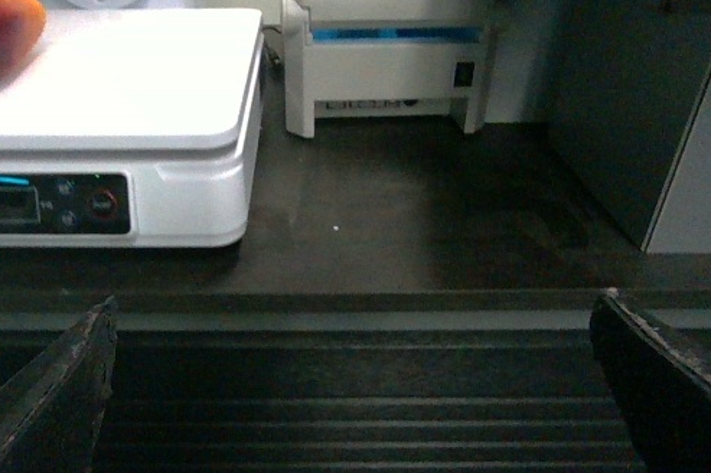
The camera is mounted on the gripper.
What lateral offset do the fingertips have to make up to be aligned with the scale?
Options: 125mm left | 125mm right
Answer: 125mm left
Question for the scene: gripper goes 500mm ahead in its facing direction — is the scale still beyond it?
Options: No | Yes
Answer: No
